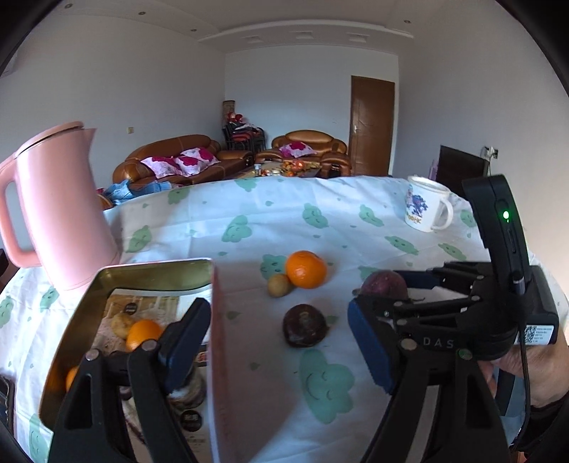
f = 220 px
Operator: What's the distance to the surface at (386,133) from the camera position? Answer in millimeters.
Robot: 3469 millimeters
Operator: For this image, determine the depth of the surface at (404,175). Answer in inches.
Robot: 128.7 inches
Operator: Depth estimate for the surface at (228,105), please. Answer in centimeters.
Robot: 385.0 centimeters
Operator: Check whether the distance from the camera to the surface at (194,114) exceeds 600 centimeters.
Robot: No
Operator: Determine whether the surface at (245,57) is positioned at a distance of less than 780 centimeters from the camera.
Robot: Yes
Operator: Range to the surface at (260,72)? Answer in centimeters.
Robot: 340.3 centimeters
